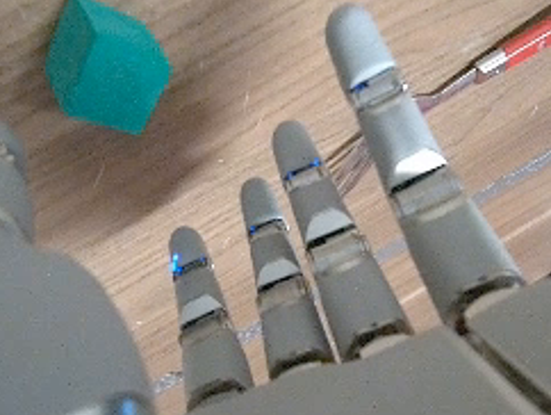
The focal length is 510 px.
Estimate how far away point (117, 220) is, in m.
0.225
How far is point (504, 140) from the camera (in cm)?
34.0
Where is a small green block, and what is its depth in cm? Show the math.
Pixel: (105, 55)
Endpoints: (50, 43), (160, 93)
Size in pixels = √((160 - 50)² + (93 - 43)²) = 121 px
True size ≈ 3.5 cm
Depth = focal length · true size / size in pixels = 510 · 3.5 / 121 = 14.8 cm
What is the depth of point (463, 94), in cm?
28.4
